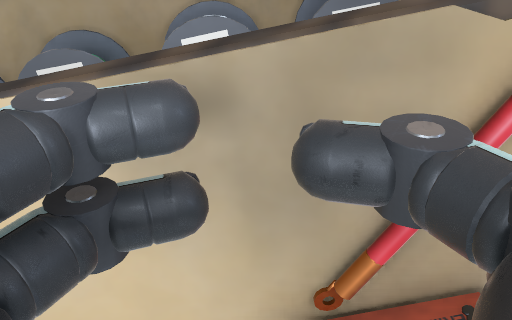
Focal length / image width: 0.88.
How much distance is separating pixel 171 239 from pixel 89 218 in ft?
0.084

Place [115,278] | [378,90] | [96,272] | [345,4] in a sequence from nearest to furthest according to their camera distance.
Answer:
[96,272], [378,90], [115,278], [345,4]

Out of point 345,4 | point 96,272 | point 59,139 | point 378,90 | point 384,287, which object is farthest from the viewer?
point 345,4

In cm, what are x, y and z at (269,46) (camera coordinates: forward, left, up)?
(19.1, -0.6, 4.8)

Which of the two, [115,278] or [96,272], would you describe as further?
[115,278]

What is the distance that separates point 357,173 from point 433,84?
10.8cm

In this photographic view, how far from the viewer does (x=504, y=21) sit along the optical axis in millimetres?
193

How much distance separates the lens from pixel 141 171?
219 millimetres

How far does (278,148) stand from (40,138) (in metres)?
0.129

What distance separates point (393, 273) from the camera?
27.0cm

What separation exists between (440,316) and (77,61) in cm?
60.1

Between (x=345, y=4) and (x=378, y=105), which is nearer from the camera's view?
(x=378, y=105)

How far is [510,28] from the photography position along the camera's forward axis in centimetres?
19.5

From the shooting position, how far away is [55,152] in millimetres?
106

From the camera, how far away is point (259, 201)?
234 mm

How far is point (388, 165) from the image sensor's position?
0.119 metres

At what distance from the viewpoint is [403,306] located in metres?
0.279

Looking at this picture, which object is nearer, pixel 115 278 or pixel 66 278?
pixel 66 278

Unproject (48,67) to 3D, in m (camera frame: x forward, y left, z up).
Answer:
(0.676, 0.309, 0.138)

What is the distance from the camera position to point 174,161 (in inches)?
8.57

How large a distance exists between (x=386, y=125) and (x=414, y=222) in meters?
0.027

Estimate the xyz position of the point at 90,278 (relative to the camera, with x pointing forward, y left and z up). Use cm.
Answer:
(25.4, 9.3, -6.6)

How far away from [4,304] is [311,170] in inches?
3.21
